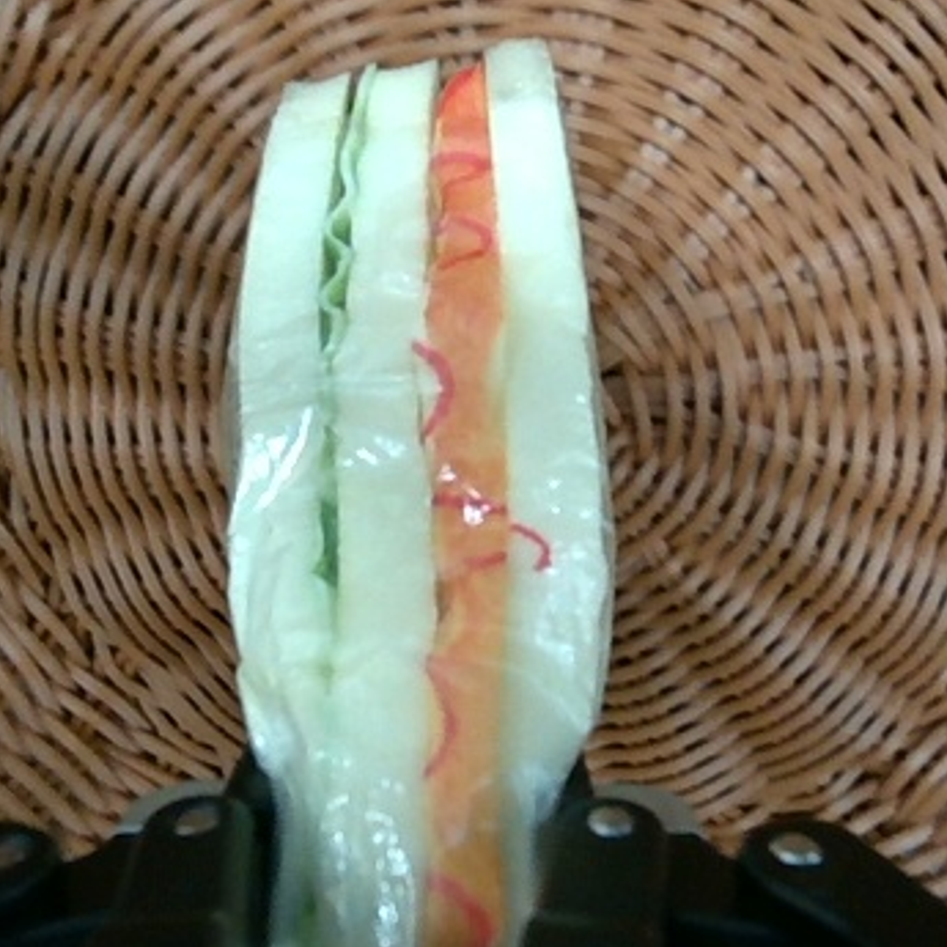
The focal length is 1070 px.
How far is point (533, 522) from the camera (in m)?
0.14
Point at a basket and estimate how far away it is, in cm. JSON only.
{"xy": [940, 275], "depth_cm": 19.3}
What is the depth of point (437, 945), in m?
0.12
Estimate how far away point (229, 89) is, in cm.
19.9
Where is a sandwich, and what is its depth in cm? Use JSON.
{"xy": [424, 629], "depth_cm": 13.3}
